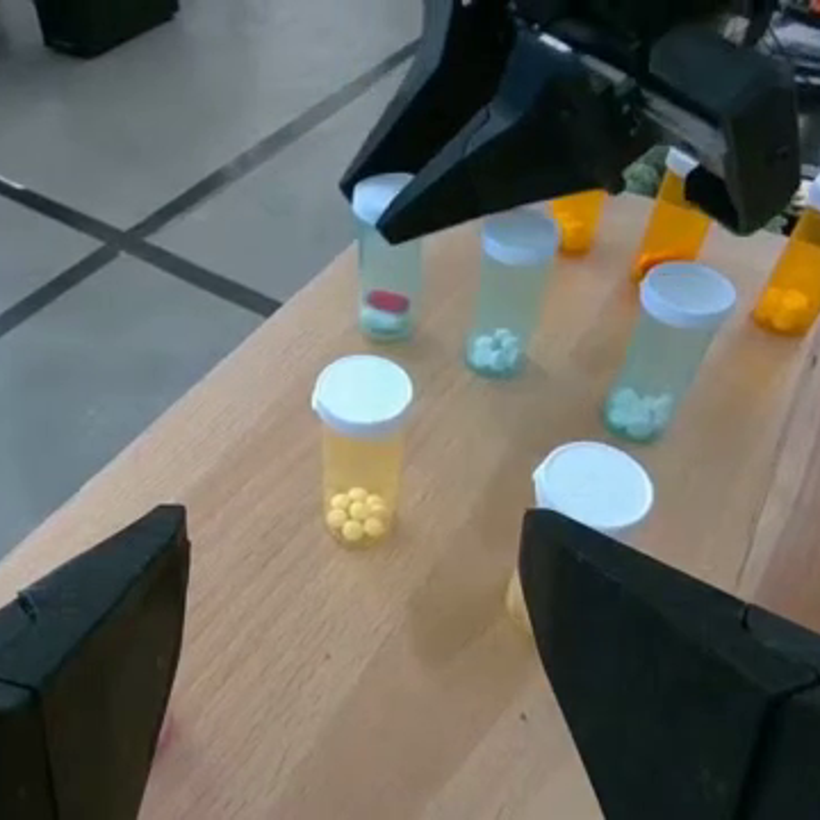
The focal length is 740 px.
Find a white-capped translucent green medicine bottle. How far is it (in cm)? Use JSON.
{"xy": [518, 231], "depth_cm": 25.4}
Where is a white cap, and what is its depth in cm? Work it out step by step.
Pixel: (361, 388)
Edge pixels: (313, 397), (411, 397)
Size in pixels = 411 - 313 = 98 px
Actual size ~ 2.7 cm
Distance = focal length * actual size / size in pixels = 740 * 2.7 / 98 = 20.4 cm
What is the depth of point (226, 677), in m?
0.21
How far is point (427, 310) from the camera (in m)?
0.32
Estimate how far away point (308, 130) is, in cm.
248.0
